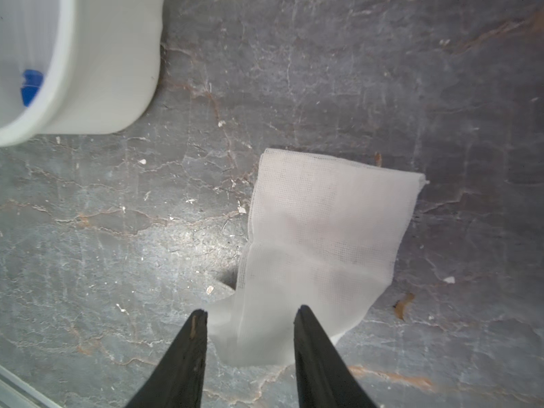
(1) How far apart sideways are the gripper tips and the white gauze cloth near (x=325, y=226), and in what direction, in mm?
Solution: Right 42 mm
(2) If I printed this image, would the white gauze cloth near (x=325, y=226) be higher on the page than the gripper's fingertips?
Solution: Yes
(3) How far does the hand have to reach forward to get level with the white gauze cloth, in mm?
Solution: 44 mm
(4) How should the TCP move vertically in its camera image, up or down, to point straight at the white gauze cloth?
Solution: Up
